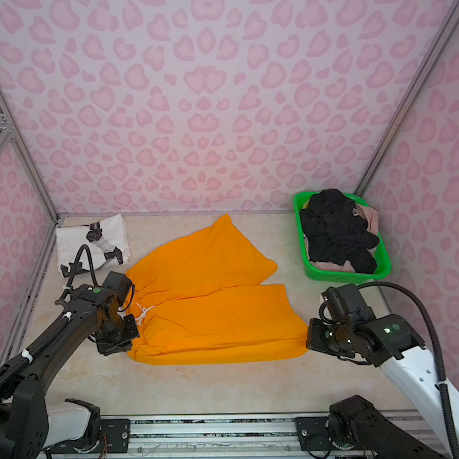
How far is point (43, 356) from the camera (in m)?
0.463
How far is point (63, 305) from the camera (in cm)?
55.9
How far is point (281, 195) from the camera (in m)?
1.209
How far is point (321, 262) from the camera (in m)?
1.023
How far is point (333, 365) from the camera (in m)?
0.857
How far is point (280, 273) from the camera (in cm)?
106.6
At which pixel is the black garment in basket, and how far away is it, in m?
(335, 235), 1.020 m
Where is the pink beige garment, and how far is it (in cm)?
(371, 216), 105.5 cm
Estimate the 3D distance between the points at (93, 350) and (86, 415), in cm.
26.3
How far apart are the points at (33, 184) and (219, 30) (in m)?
0.787
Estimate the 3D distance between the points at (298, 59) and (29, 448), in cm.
103.3
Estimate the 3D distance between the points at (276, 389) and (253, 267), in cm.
38.1
